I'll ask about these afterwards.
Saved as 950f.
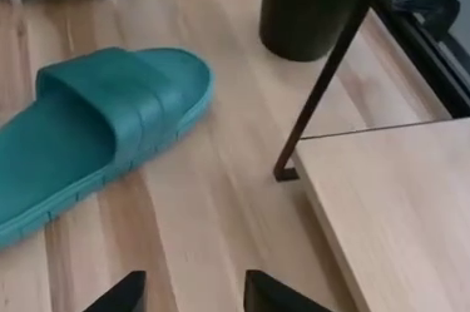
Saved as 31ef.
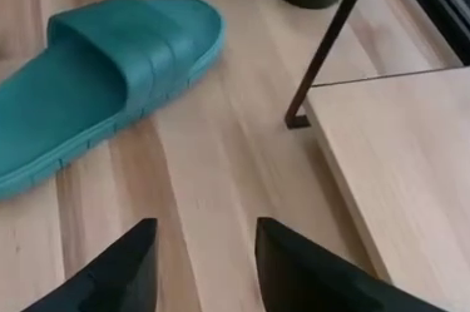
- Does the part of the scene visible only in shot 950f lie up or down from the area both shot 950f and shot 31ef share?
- up
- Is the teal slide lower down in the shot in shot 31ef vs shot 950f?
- no
